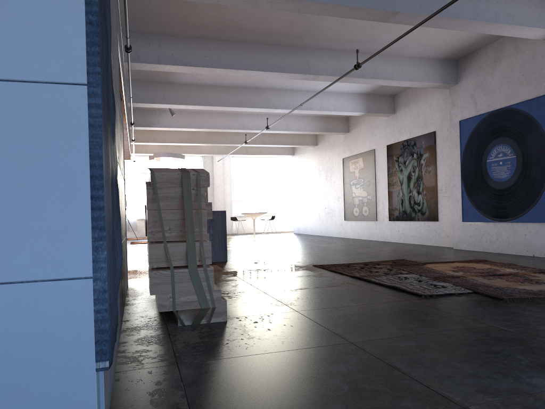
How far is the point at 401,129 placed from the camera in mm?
12462

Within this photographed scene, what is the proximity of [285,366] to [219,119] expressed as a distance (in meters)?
12.3

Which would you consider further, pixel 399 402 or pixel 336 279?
pixel 336 279

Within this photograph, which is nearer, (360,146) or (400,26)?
(400,26)

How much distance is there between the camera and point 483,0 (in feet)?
21.7

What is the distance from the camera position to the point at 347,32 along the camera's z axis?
817 cm

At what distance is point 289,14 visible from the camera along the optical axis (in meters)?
7.36

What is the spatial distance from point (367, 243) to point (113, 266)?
442 inches

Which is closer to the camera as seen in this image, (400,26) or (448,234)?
(400,26)

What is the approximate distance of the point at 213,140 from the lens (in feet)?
55.7

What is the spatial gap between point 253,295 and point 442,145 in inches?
290

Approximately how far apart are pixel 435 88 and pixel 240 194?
13760 millimetres

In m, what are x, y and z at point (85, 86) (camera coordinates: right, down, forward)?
(-0.75, -0.47, 1.71)

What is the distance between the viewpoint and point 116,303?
2119 mm

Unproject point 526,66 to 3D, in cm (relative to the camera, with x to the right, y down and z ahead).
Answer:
(404, -256, 815)

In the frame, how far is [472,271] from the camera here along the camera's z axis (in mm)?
6143

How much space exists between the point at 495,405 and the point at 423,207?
9882 millimetres

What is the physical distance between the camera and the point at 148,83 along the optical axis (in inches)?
423

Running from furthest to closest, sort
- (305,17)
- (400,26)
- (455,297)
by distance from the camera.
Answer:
(400,26) → (305,17) → (455,297)

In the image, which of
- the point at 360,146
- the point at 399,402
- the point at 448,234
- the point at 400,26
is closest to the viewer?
the point at 399,402

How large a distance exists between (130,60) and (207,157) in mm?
15386

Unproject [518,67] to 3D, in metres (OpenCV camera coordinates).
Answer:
(3.98, -2.59, 8.33)

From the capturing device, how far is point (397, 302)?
436cm
